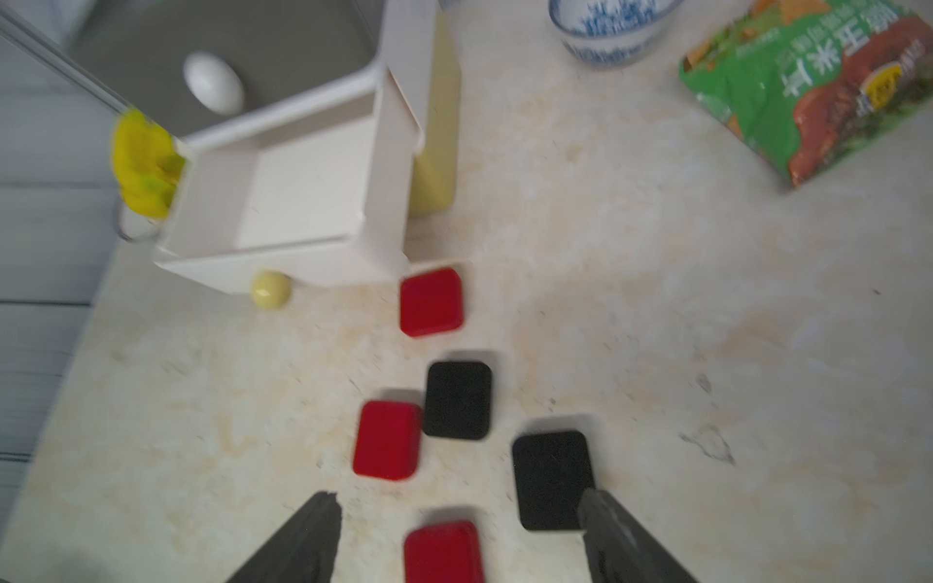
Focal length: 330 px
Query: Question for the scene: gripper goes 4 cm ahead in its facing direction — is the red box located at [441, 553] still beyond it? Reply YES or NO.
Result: YES
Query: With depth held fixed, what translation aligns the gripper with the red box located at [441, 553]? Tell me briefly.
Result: 1.5 cm left and 15.1 cm down.
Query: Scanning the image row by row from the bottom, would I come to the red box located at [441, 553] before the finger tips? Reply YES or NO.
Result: YES.
